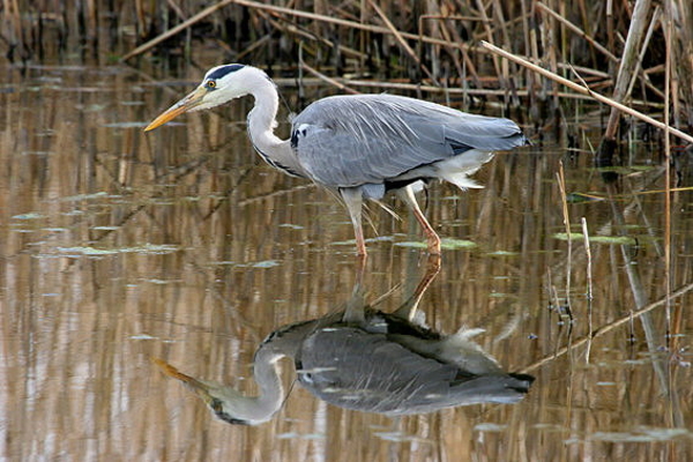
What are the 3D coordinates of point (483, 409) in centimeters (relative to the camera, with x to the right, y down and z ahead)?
(46, 60, 772)

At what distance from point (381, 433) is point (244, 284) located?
3.42m

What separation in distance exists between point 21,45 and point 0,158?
8.59m

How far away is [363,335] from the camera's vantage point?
9375mm

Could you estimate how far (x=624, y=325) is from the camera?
9328mm

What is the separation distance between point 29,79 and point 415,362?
15383mm

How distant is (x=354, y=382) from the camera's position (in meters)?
8.24

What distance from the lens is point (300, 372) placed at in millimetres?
8555

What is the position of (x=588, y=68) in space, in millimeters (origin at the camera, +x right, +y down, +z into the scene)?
(2004, -1344, 19016)

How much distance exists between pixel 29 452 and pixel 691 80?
886 cm

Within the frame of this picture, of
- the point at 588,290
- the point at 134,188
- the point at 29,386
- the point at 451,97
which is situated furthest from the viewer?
the point at 451,97

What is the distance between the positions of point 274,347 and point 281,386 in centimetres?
85

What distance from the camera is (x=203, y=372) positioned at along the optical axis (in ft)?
27.8

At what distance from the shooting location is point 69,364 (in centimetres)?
862

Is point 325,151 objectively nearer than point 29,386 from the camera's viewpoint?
No

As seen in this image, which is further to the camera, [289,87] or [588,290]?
[289,87]

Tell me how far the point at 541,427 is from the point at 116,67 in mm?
18632

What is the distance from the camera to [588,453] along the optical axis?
6953mm

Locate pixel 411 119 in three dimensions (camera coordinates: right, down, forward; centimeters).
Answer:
(33, -57, 1169)

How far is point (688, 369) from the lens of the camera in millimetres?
8211

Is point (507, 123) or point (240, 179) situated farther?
point (240, 179)

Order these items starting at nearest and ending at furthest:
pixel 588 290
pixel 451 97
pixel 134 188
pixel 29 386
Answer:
pixel 29 386 < pixel 588 290 < pixel 134 188 < pixel 451 97

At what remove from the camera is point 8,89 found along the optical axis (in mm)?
22359
